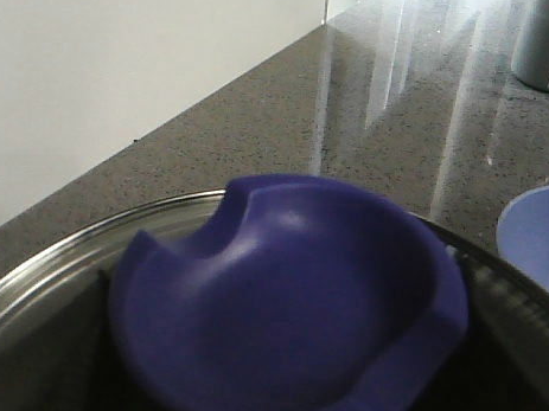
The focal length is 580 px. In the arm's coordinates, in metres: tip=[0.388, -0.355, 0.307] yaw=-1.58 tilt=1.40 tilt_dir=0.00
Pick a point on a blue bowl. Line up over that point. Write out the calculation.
Blue bowl: at (301, 319)
Where the gripper would land: (287, 298)
Gap right in the image: about 0.002 m
Gap up in the image: about -0.012 m
Image right, in the arm's axes = (cos(yaw), sin(yaw)) = (cos(-1.58), sin(-1.58)) = (-0.009, -1.000)
Image up, in the arm's axes = (-sin(yaw), cos(yaw)) = (1.000, -0.009)
Move = gap right * image right + gap up * image up = 0.002 * (-0.009, -1.000) + (-0.012) * (1.000, -0.009) = (-0.012, -0.002) m
New position = tip + move = (0.388, -0.355) + (-0.012, -0.002) = (0.376, -0.357) m
Distance to move = sqrt((-0.012)^2 + (-0.002)^2) = 0.012 m
Already lined up (within 0.02 m)? 0.012 < 0.02, so yes
